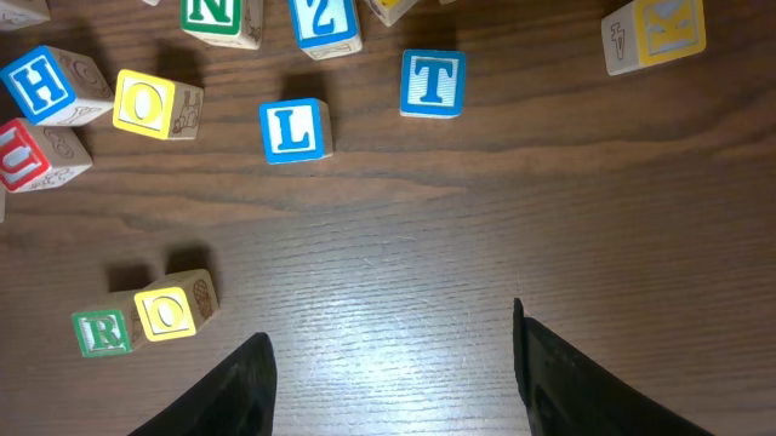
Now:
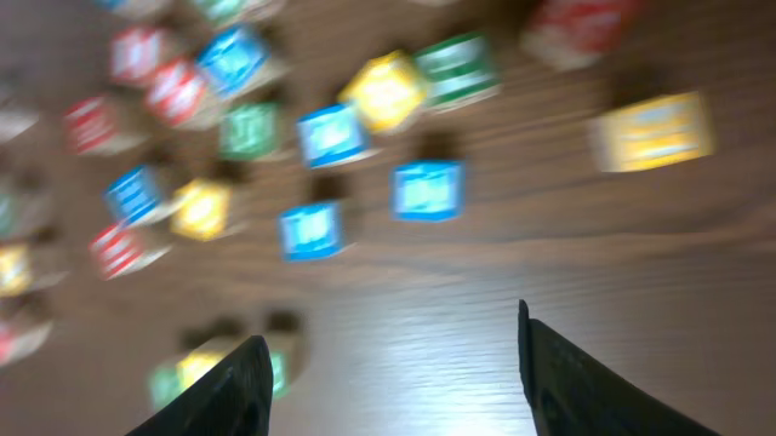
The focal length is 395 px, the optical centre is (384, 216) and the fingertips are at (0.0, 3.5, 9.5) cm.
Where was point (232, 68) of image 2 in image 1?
out of view
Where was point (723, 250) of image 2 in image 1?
[702, 155]
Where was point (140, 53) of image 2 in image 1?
out of view
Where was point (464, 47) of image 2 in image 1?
out of view
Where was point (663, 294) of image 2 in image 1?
[645, 204]
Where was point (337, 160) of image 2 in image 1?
[332, 42]
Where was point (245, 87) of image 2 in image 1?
out of view
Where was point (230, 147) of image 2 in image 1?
[200, 16]
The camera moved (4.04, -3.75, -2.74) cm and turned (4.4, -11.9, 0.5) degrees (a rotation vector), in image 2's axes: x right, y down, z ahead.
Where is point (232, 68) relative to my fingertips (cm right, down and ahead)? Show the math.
Match in image 1: out of view, so can't triangulate
Depth ≈ 23.2 cm
Right of the camera = (x − centre x) × depth / focal length = (232 − 384) × 23.2 / 395 = -8.9 cm
Down from the camera = (y − centre y) × depth / focal length = (68 − 216) × 23.2 / 395 = -8.7 cm
Offset = (right, down, depth) − fingertips = (-8.9, -8.7, 23.2) − (0.0, 3.5, 9.5) = (-8.9, -12.2, 13.7) cm
Between the fingers? no
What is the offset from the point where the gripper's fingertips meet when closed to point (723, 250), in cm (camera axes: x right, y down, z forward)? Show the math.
Match in image 1: (702, 155)
Lens distortion: small
Corrected for the turn = (702, 155) rotated by (-4.4, 11.9, -0.5) degrees = (862, 172)
Parallax in x = 862 − 723 = 139 px
Pixels from centre = 862 − 384 = 478 px
Depth = (focal length × move right − pixels from centre × move ahead) / parallax = (395 × 4.04 − 478 × (-2.74)) / 139 = (1595.8 − (-1309.72)) / 139 = 2905.52 / 139 = 20.9 cm
Right of the camera ≈ 18.2 cm
Down from the camera ≈ 1.8 cm
Offset = (right, down, depth) − fingertips = (18.2, 1.8, 20.9) − (0.0, 3.5, 9.5) = (18.2, -1.7, 11.4) cm
Between the fingers? no
